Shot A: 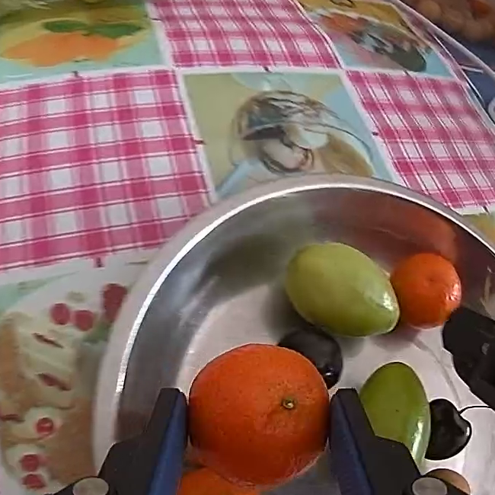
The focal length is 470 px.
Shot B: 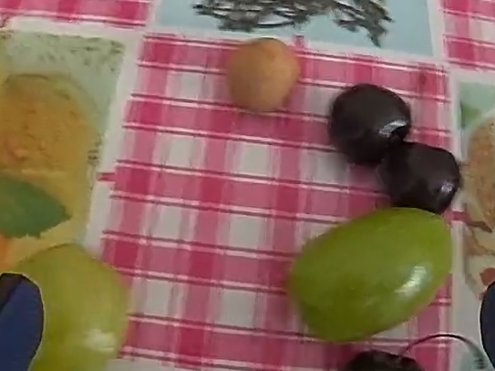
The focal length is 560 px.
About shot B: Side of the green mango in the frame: right.
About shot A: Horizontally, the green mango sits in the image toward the right.
